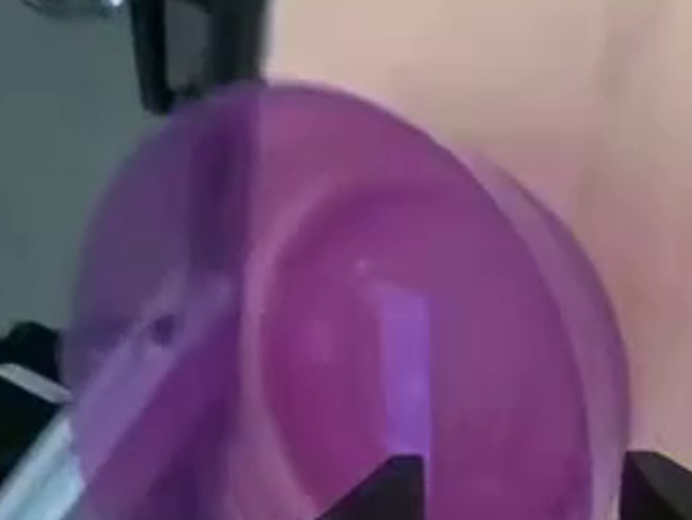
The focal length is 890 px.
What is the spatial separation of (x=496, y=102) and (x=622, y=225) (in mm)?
35

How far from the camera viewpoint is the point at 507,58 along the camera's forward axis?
0.561ft

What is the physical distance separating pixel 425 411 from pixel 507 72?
0.071m

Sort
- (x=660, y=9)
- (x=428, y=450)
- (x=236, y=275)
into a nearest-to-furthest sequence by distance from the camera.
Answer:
1. (x=660, y=9)
2. (x=428, y=450)
3. (x=236, y=275)

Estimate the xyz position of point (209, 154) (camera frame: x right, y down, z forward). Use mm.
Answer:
(-29, -22, 198)

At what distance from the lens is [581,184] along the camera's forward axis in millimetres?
163

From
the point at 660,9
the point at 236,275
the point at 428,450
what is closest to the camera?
the point at 660,9

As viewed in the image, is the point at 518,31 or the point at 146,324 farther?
the point at 146,324

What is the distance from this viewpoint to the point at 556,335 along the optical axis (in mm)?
164

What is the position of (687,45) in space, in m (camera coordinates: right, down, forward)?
(0.058, -0.037, 0.149)

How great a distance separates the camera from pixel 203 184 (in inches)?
7.86

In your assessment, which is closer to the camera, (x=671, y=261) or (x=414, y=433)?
(x=671, y=261)

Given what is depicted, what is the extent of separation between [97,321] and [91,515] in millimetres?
47

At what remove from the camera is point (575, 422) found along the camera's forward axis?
164 millimetres

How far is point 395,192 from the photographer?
18.6 cm

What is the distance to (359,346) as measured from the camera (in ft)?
0.646

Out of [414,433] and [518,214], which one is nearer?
[518,214]

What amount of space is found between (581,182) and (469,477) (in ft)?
0.213

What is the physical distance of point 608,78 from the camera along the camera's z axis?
15.8cm

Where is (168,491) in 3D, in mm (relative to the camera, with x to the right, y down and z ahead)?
(-41, 54, 207)

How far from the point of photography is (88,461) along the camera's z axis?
0.199 metres

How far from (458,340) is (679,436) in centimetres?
4.8

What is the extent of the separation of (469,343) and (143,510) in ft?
0.280
